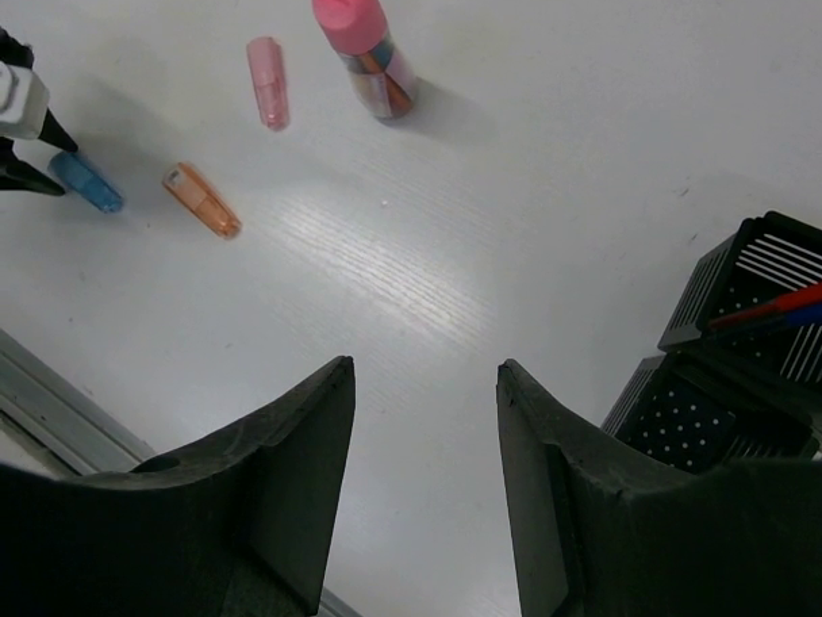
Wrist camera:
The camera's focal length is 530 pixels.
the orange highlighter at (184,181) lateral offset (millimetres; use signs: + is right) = -223
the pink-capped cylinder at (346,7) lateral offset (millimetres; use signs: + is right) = -56
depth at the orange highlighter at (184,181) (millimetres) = 461
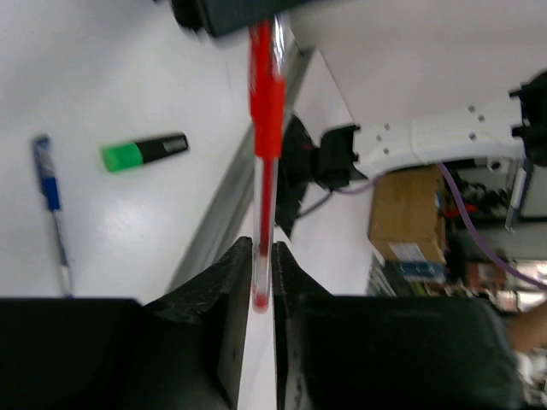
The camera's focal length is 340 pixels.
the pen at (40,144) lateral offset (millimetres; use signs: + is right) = -194
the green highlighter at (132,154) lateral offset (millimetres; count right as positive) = -139
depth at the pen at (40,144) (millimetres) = 284
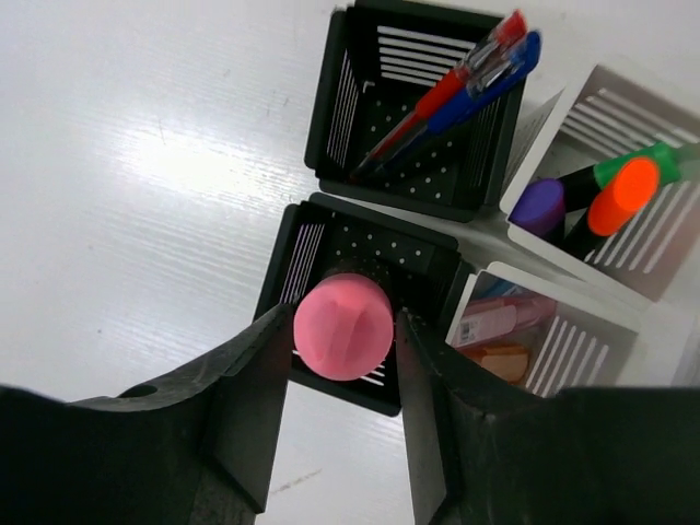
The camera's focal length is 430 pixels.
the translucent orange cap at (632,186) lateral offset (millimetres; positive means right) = +123
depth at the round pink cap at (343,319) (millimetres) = 167
